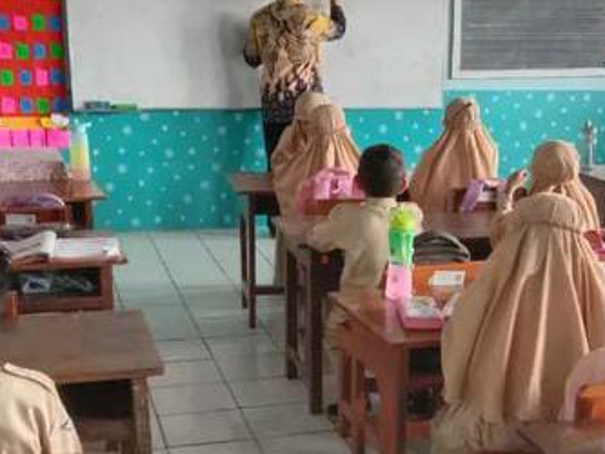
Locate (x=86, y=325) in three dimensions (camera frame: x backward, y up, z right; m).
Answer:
(-2.63, -0.25, -0.54)

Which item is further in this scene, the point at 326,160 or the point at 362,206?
the point at 326,160

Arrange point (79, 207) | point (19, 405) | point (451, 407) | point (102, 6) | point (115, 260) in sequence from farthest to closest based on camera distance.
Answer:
point (102, 6)
point (79, 207)
point (115, 260)
point (451, 407)
point (19, 405)

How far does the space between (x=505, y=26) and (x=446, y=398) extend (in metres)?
5.46

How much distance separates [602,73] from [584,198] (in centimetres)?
404

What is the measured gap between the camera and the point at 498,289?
2480 mm

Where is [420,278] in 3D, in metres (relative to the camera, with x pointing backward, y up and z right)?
(-3.07, -0.16, 0.35)

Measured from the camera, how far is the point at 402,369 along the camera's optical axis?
2.73 m

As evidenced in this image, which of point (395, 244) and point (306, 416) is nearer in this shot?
point (395, 244)

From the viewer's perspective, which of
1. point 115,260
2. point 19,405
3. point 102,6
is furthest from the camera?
point 102,6

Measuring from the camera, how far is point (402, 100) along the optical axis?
7.57m

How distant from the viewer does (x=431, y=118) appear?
765cm

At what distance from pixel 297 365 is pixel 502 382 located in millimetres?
1912

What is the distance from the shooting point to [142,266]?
636 cm

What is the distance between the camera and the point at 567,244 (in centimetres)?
249

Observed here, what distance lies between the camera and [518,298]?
2.47 metres

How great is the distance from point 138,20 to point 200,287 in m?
2.11

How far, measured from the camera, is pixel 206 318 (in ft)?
17.3

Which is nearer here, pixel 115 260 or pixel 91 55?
pixel 115 260

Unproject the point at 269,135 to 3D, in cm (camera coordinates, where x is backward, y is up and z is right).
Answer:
(-692, 60, -21)

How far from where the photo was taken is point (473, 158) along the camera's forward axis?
5050 mm

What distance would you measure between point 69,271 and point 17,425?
73.5 inches

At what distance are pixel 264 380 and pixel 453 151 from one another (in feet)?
4.99
